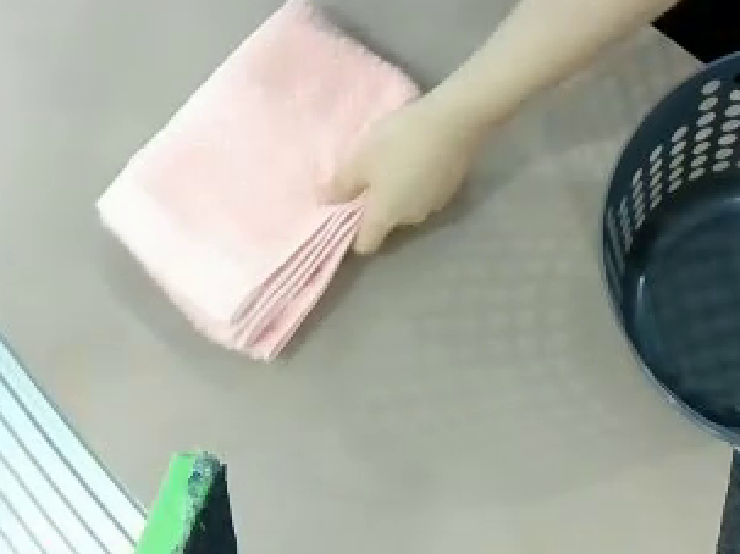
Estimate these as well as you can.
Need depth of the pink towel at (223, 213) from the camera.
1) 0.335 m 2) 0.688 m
2)
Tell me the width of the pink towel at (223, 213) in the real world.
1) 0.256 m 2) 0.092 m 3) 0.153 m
1)
